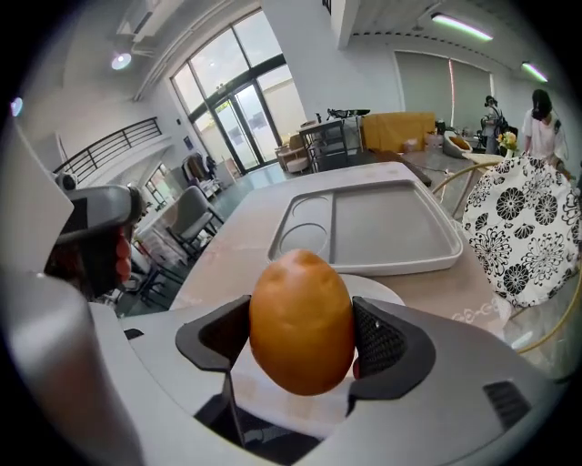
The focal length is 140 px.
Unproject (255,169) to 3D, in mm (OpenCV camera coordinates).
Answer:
(-1366, -2032, 4140)

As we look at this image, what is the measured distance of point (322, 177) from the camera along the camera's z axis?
1.471 feet

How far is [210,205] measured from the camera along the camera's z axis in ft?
4.08

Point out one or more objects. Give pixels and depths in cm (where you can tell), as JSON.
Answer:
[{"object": "plate", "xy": [380, 293], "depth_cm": 14.0}, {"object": "food", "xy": [302, 321]}]

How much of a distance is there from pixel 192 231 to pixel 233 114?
3901mm

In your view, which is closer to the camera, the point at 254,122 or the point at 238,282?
the point at 238,282

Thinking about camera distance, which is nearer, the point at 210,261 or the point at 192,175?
the point at 210,261

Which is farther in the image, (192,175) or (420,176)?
(192,175)

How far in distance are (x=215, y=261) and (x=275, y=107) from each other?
162.98 inches

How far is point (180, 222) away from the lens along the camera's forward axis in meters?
0.98

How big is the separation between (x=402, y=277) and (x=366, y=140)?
3.62 metres

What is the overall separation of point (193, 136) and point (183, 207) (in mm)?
4325

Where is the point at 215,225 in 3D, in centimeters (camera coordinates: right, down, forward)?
(-135.1, -11.7, 209.5)

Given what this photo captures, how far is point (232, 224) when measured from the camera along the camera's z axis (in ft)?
1.37

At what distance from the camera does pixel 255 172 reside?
3.96 m

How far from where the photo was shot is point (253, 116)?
9.822 ft

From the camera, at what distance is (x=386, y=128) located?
91.82 inches

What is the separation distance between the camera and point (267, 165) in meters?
3.98
